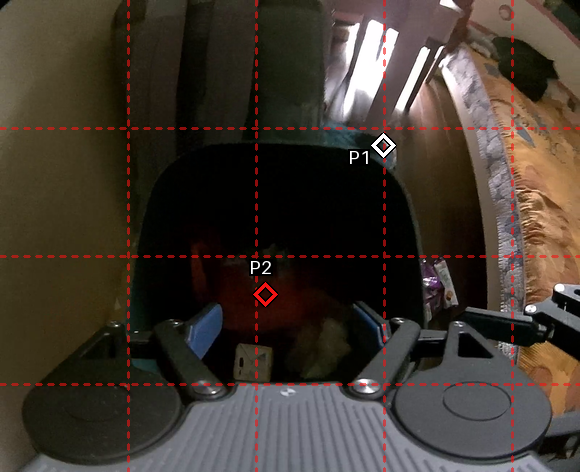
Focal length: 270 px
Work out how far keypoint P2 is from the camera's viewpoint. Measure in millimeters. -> 353
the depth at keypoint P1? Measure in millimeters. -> 600
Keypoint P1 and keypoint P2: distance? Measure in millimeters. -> 470
